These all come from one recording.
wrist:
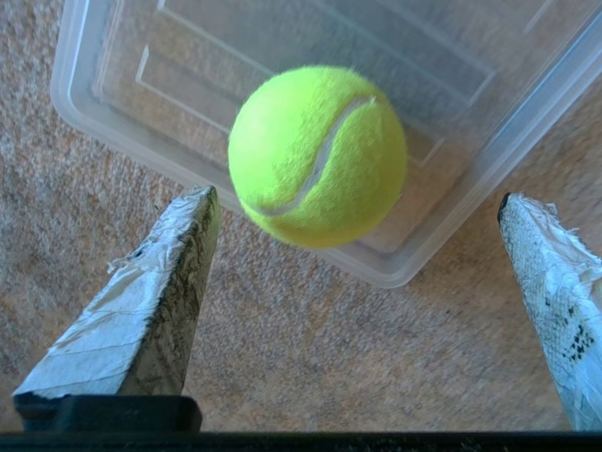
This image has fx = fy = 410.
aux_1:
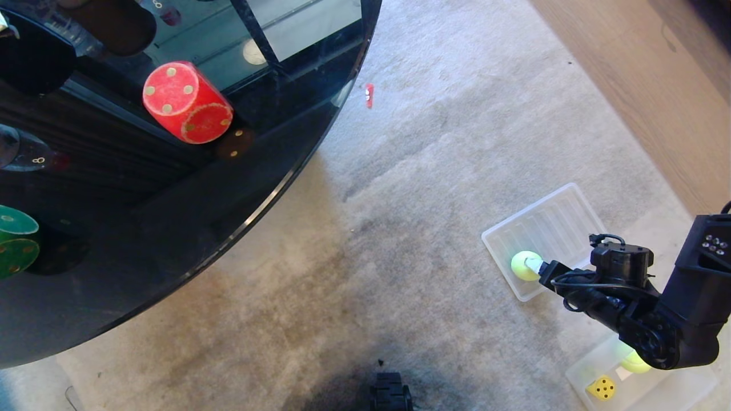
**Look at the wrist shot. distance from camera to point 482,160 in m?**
0.17

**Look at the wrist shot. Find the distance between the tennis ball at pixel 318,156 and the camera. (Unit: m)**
0.12

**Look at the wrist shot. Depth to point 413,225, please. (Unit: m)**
0.19

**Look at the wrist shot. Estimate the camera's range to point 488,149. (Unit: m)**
0.17

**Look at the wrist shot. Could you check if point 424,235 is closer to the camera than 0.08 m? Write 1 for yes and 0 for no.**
0

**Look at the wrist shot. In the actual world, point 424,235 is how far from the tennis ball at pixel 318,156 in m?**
0.09

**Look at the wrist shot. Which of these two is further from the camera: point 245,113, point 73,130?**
point 73,130

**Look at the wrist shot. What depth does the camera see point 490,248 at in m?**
0.19

